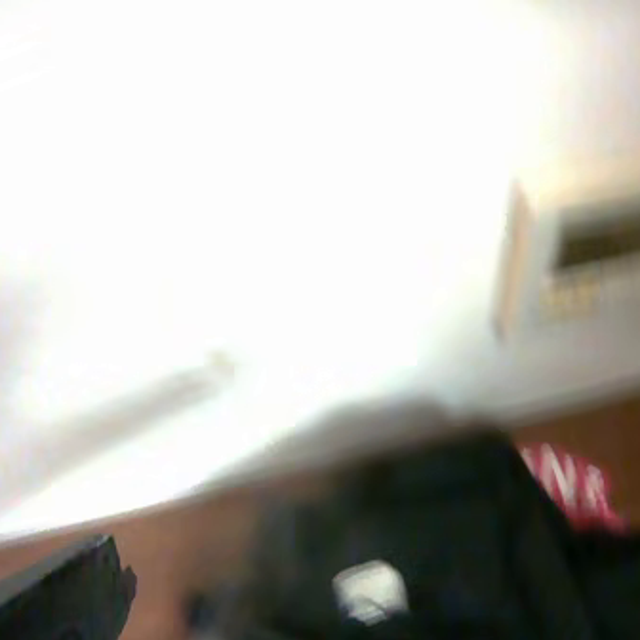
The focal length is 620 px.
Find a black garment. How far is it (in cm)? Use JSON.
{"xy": [538, 599], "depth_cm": 33.1}
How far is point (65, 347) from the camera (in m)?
0.354
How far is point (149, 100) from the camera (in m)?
0.256
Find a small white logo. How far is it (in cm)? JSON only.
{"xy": [368, 587], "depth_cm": 35.5}
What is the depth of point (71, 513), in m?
0.492
